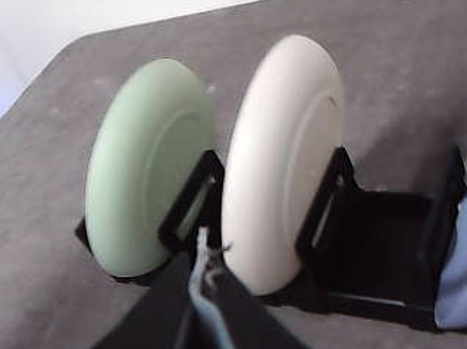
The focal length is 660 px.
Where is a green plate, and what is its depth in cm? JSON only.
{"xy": [156, 129], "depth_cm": 53.5}
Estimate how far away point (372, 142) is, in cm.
64.2
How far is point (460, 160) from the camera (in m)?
0.50
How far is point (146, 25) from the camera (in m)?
1.10
